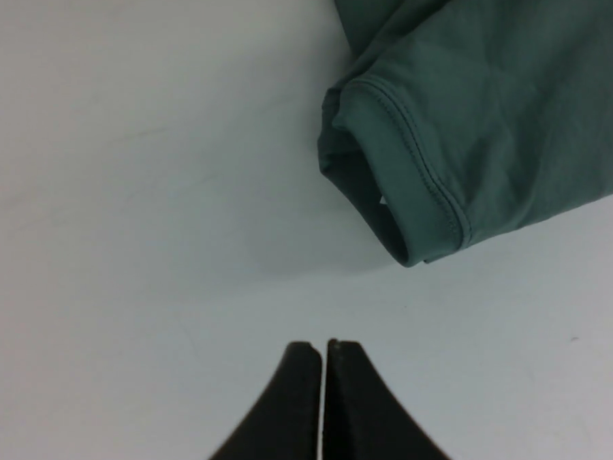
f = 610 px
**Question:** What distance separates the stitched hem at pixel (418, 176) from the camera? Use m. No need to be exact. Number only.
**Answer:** 0.26

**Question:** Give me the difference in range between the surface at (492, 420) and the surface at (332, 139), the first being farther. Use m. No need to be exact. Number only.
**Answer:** 0.04

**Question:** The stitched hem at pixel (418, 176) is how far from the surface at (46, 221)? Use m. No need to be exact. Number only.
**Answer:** 0.18

